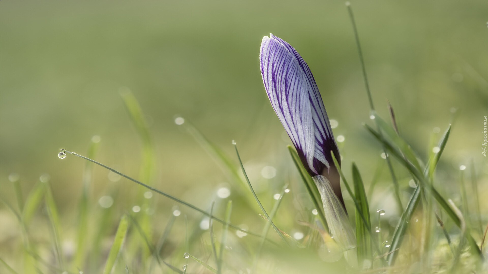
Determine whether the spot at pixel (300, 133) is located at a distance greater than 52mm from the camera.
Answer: yes
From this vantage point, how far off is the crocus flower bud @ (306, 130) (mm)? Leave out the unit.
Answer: 111
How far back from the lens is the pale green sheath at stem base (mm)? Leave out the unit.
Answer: 113
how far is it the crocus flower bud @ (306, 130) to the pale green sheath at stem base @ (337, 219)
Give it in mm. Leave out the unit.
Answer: 24
